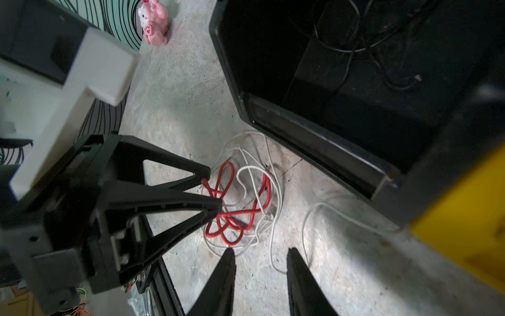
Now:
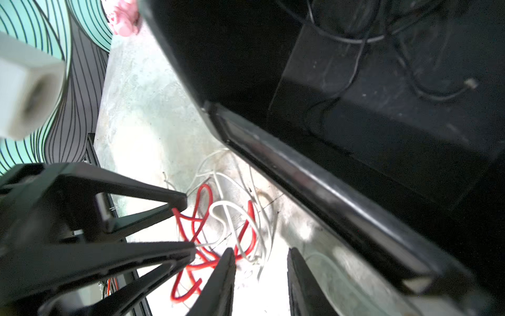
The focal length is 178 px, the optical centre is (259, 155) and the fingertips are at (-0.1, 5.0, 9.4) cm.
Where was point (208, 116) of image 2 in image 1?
[242, 102]
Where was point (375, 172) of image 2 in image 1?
[361, 140]
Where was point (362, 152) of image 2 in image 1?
[352, 129]
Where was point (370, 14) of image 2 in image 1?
[357, 33]
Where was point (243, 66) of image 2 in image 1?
[267, 68]
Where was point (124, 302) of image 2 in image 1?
[168, 240]
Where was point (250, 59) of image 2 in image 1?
[273, 62]
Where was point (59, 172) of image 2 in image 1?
[118, 140]
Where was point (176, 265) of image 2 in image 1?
[207, 215]
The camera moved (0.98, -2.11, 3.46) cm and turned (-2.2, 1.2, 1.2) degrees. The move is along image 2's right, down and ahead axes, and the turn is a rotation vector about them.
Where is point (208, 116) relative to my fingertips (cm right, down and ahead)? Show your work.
Match in image 1: (242, 102)
Lens distortion: small
Without the rotation = (242, 102) rotated by (2.2, -1.2, -1.2) degrees = (237, 95)
Shift in x = 237 - 208 = 29 px
Pixels from centre = 237 - 259 = -22 px
Depth = (focal length · move right - pixels from centre · move ahead) / shift = (178 · 0.98 - (-22) · 3.46) / 29 = (174.44 - (-76.12)) / 29 = 250.56 / 29 = 8.6 cm
Right of the camera = (x - centre x) · depth / focal length = (208 - 259) · 8.6 / 178 = -2.5 cm
Down from the camera = (y - centre y) · depth / focal length = (116 - 155) · 8.6 / 178 = -1.9 cm
From the fingertips = (right, down, depth) - fingertips = (-2.5, -1.9, 8.6) - (-0.1, 5.0, 9.4) = (-2.4, -6.9, -0.8) cm
Between the fingers? no
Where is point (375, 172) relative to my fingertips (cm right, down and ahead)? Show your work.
Match in image 1: (361, 140)
Lens distortion: small
Without the rotation = (361, 140) rotated by (2.2, -1.2, -1.2) degrees = (356, 131)
Shift in y = 131 - 172 = -41 px
Pixels from centre = 131 - 155 = -24 px
Depth = (focal length · move down - pixels from centre · move ahead) / shift = (178 · (-2.11) - (-24) · 3.46) / (-41) = (-375.58 - (-83.04)) / (-41) = -292.54 / (-41) = 7.1 cm
Right of the camera = (x - centre x) · depth / focal length = (375 - 259) · 7.1 / 178 = 4.6 cm
Down from the camera = (y - centre y) · depth / focal length = (172 - 155) · 7.1 / 178 = 0.7 cm
From the fingertips = (right, down, depth) - fingertips = (4.6, 0.7, 7.1) - (-0.1, 5.0, 9.4) = (4.7, -4.3, -2.3) cm
Between the fingers? no
